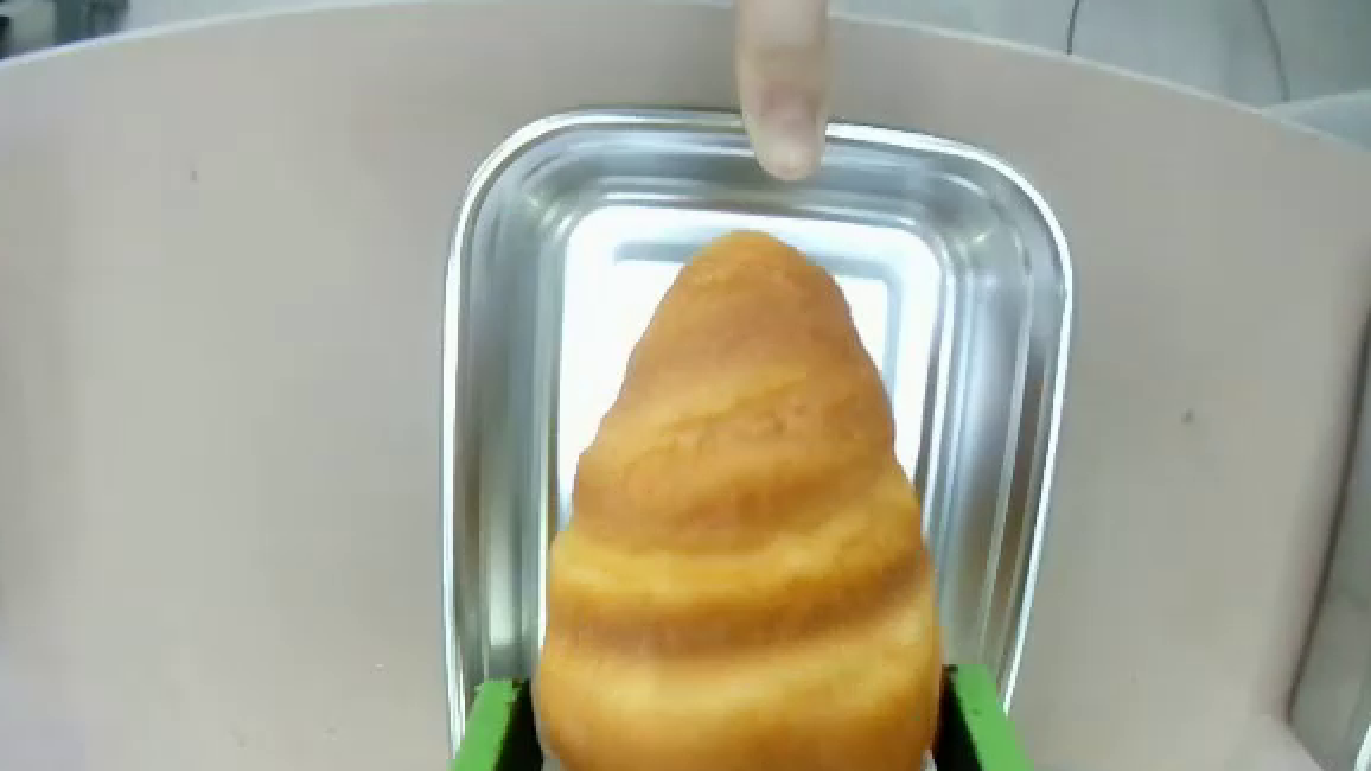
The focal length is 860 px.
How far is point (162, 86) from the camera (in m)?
0.20
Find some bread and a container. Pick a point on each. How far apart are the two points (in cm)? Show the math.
Bread: at (741, 587), depth ≈ 11.4 cm
Container: at (999, 364), depth ≈ 19.2 cm
Difference across the image ≈ 7.7 cm
Depth difference = 19.2 - 11.4 = 7.8 cm
Total distance = √(difference across the image² + depth difference²) = √(7.7² + 7.8²) = 11.0 cm
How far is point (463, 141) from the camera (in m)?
0.21
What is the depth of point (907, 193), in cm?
18.6
